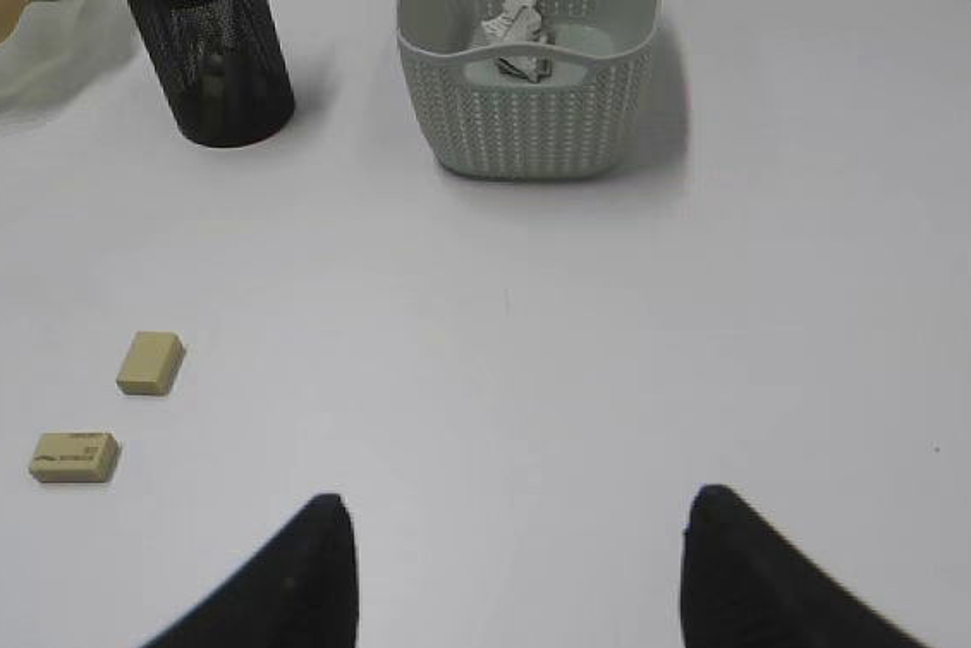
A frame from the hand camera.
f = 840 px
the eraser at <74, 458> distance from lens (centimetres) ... 38.6
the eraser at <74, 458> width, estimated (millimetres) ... 22
